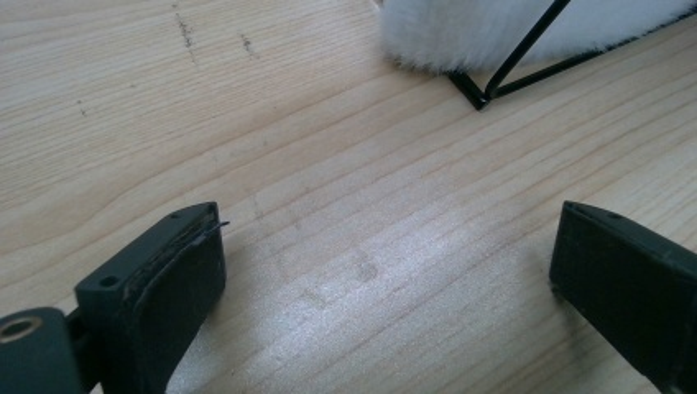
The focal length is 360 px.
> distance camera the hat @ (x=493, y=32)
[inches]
4.7
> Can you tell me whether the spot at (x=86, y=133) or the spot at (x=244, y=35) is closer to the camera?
spot at (x=86, y=133)
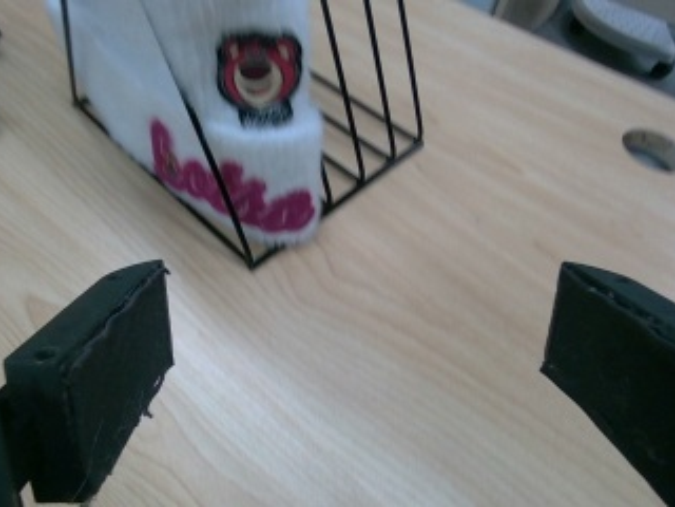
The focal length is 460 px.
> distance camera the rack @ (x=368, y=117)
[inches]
13.4
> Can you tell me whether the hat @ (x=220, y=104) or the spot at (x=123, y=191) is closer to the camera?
hat @ (x=220, y=104)
